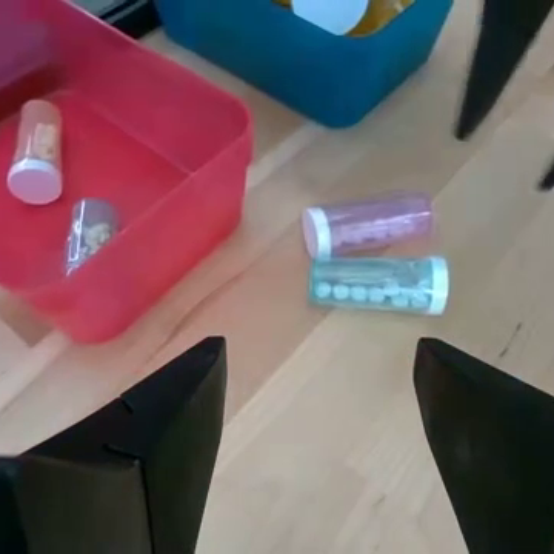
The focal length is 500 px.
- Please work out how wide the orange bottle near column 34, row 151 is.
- My estimate is 2.3 cm.
